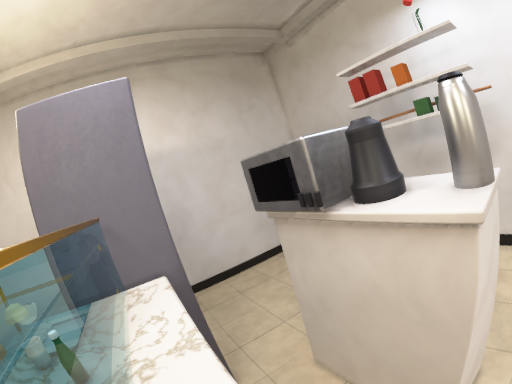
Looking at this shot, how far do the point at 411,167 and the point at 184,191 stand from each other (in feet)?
8.946

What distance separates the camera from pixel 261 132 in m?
3.768

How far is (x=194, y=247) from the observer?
10.488 ft

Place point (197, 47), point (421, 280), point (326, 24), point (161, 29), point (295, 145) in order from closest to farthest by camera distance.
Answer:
point (421, 280), point (295, 145), point (161, 29), point (326, 24), point (197, 47)

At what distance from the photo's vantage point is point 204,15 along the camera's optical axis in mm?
2386

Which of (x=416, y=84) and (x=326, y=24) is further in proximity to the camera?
(x=326, y=24)

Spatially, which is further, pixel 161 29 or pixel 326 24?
pixel 326 24

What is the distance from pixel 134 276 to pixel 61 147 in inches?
30.32

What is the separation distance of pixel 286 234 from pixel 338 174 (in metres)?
0.445

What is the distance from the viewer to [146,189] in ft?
4.055

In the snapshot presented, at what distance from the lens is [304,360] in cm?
147.2

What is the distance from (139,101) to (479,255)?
3.506 metres

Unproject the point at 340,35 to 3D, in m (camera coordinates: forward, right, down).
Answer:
(2.572, 1.022, -1.892)

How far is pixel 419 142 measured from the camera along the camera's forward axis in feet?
7.354

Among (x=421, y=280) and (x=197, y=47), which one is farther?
(x=197, y=47)

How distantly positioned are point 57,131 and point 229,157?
2581 millimetres

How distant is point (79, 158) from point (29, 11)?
1652mm

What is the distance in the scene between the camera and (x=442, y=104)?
24.10 inches

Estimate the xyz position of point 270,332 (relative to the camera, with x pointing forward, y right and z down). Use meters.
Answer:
(1.922, 0.122, 1.180)

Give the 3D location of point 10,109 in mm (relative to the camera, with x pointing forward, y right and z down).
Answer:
(2066, -3145, -1057)

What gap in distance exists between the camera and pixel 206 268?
3252 mm

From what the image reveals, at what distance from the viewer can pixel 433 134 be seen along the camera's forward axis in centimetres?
207.4

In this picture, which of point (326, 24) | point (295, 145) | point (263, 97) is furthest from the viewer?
point (263, 97)
